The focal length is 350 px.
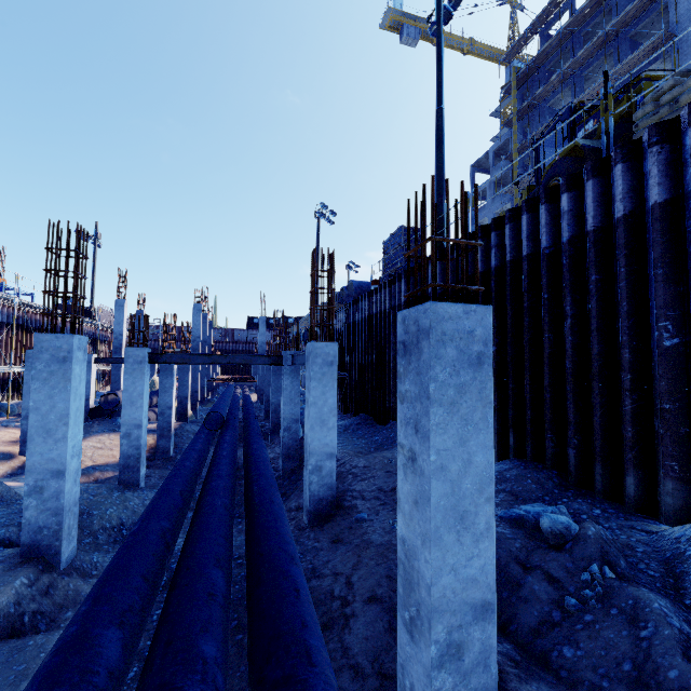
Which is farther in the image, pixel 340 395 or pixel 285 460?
pixel 340 395

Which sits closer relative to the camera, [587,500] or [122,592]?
[122,592]

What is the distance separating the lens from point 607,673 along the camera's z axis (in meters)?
2.93

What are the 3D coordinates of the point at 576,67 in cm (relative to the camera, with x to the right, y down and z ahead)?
(2152, -2595, 3225)

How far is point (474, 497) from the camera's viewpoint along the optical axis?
283 cm

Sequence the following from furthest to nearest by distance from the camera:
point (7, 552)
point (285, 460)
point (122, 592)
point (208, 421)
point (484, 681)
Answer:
point (208, 421), point (285, 460), point (7, 552), point (122, 592), point (484, 681)

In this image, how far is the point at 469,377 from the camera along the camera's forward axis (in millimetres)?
2881

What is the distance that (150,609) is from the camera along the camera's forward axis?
12.1 ft

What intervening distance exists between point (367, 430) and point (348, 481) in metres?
5.80

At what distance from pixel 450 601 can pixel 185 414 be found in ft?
67.5

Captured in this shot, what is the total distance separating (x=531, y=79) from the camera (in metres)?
38.1

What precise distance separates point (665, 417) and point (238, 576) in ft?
24.2

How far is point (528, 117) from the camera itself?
3609cm

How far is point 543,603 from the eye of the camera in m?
3.77

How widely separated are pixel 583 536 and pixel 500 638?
5.37 feet

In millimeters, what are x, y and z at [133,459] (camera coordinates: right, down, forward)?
(-6654, 3572, 10836)

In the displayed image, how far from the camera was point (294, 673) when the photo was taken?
2.57 metres

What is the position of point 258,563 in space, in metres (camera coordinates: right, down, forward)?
(-1.04, 2.60, 4.12)

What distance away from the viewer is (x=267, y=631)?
3045 millimetres

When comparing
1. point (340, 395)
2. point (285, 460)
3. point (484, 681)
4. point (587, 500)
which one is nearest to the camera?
point (484, 681)

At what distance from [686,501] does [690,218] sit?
3.95 metres

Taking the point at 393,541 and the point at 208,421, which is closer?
the point at 393,541

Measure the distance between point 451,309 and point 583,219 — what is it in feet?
17.9
